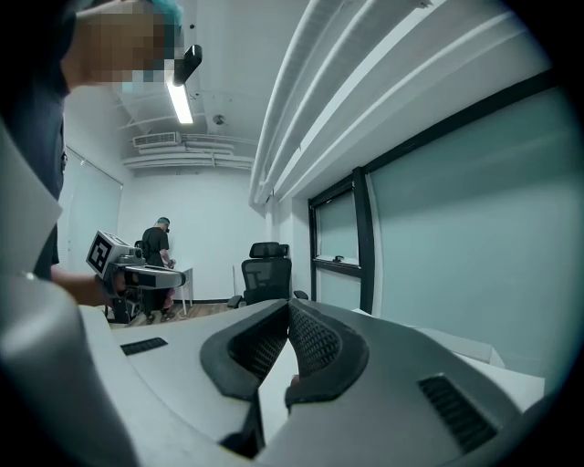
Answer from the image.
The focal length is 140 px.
Can you tell how far the spot at <268, 217> is from the camera in m?
2.50 m
Find the depth of the spot at <313, 139>. I need it in m.
1.07 m
Looking at this photo, what's the depth of the spot at <263, 203> in m?
2.96 m
Tell me how far into the scene the spot at <208, 159> sits, measured from the camera. I need it in m.
2.26 m
The spot at <223, 183> and the spot at <346, 267>: which one is nearer to the camera?
The spot at <346, 267>
So how far away from us is the spot at <247, 192> in this picture in m?
2.87 m
